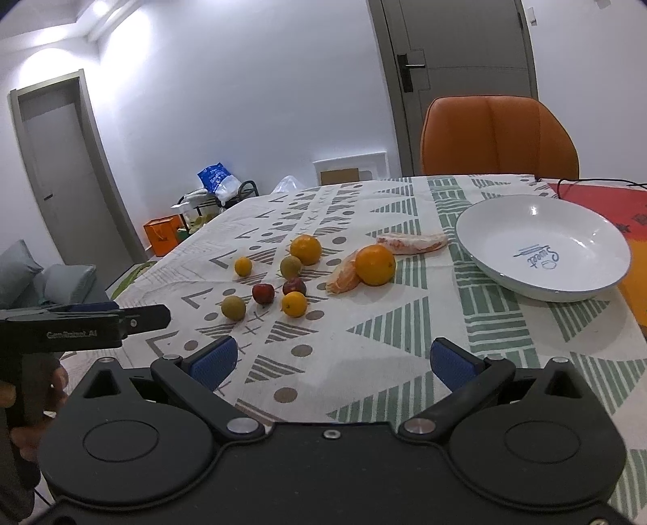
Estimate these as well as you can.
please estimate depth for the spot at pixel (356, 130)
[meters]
1.687 meters or so.
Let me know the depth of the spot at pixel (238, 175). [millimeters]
The spot at pixel (238, 175) sits about 2048 millimeters away.
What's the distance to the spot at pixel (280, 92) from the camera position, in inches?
Roughly 65.0 inches from the viewpoint.
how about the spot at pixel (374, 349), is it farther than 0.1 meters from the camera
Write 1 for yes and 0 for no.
1
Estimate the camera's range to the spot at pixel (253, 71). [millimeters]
The depth is 1596 millimeters.
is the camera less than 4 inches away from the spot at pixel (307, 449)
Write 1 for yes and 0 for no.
1
